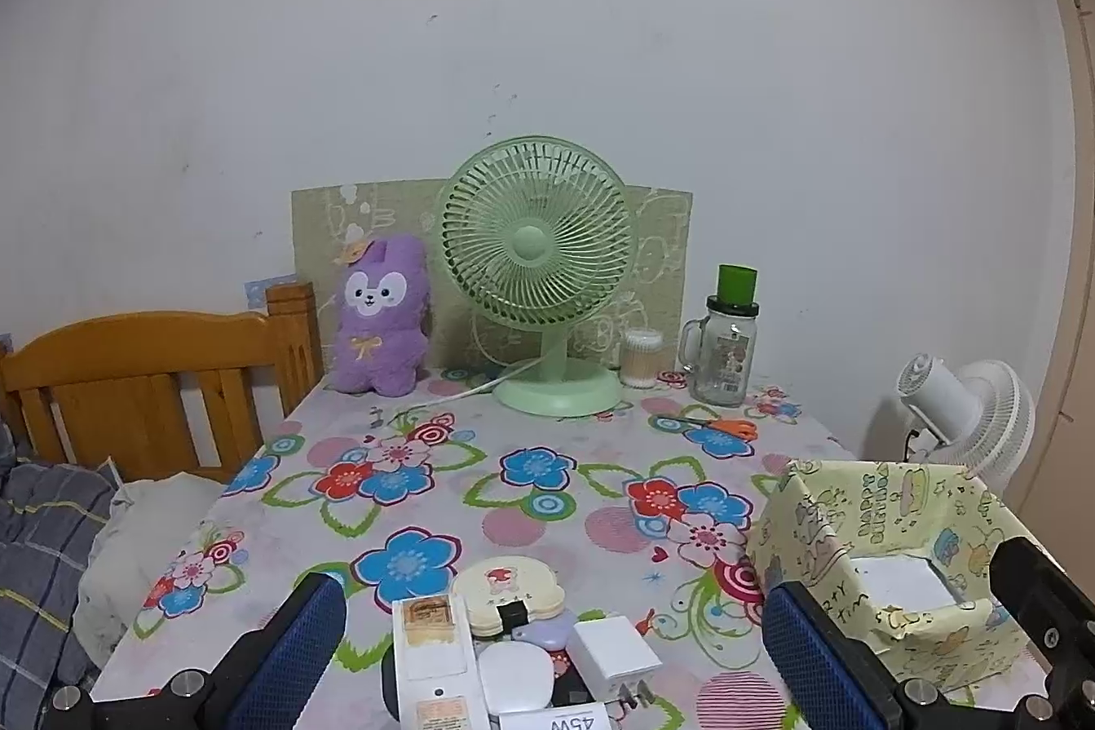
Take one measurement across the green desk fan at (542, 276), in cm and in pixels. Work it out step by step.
Actual size ≈ 18.8 cm
Edges: (451, 276), (624, 276)
Size in the image = 624 - 451 = 173 px
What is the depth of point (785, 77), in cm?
56.4
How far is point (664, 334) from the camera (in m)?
0.752
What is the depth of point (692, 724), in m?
0.243
